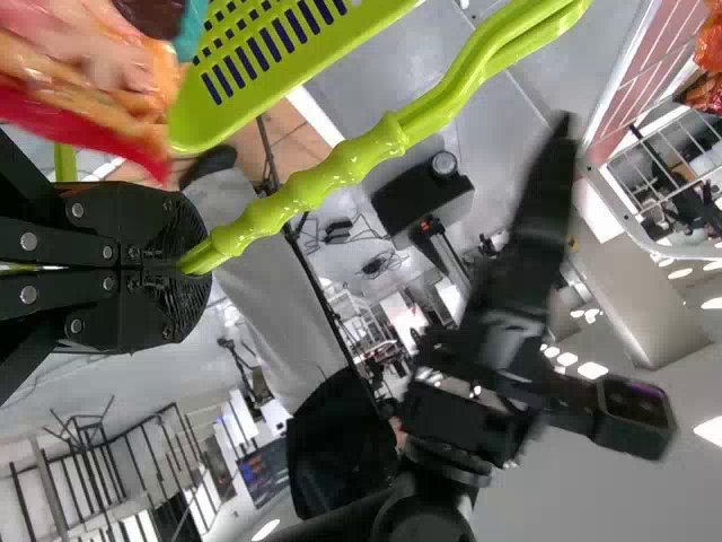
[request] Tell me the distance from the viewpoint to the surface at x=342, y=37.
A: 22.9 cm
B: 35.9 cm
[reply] B: 35.9 cm
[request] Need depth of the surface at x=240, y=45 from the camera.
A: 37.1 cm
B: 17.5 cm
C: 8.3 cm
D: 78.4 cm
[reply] A: 37.1 cm
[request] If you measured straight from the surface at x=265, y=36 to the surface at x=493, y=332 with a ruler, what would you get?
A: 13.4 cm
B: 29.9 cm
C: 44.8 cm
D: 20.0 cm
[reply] B: 29.9 cm
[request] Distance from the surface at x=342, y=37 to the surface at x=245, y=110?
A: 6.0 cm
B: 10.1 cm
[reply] B: 10.1 cm
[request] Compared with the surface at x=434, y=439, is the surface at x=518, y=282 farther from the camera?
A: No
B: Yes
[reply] A: No
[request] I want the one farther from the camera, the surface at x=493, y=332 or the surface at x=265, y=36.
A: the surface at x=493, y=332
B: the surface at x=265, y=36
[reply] B: the surface at x=265, y=36
